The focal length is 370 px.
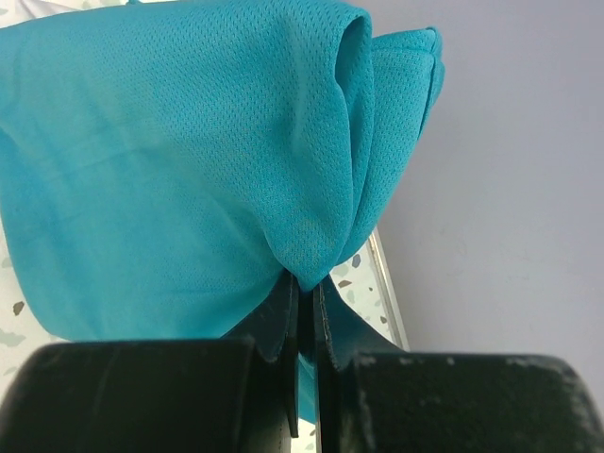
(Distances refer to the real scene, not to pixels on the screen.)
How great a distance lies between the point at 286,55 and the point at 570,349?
1.162 feet

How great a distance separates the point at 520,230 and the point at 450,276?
10.3 cm

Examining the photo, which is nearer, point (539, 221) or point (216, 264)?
point (216, 264)

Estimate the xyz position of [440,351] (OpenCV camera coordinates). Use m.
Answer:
(0.012, 0.011, 0.033)

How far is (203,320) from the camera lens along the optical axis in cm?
14.8

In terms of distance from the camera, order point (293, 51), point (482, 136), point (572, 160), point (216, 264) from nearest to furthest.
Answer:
point (293, 51)
point (216, 264)
point (572, 160)
point (482, 136)

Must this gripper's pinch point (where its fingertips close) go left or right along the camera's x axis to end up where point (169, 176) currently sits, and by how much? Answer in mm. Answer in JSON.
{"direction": "left", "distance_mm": 50}

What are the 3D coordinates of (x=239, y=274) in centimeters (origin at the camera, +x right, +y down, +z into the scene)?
(-2.6, 1.5, 13.5)

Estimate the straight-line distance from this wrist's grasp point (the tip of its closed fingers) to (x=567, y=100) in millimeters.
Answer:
241

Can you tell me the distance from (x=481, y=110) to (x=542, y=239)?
11.9 cm

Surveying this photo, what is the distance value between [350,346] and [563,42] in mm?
284

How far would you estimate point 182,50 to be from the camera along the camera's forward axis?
0.110m

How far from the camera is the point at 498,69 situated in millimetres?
289

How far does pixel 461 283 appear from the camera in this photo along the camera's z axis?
0.396 metres

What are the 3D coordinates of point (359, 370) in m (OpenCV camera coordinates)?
(0.005, 0.013, 0.035)

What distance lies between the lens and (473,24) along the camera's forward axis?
29.4cm

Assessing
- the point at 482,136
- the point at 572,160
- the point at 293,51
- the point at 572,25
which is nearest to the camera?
the point at 293,51

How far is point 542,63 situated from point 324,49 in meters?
0.250

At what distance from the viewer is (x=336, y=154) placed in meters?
0.099

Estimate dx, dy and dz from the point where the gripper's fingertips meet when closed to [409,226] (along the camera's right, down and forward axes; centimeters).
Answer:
(11.7, -2.5, 28.2)

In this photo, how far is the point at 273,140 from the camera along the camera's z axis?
0.110m

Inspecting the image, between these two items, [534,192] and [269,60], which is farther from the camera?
[534,192]

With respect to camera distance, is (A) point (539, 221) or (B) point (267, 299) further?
(A) point (539, 221)

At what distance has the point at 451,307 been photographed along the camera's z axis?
41.9 centimetres

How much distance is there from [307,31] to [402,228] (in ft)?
1.204

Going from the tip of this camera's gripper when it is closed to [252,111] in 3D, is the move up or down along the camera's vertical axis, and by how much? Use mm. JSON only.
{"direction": "up", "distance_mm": 53}

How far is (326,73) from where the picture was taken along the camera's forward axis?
0.092m
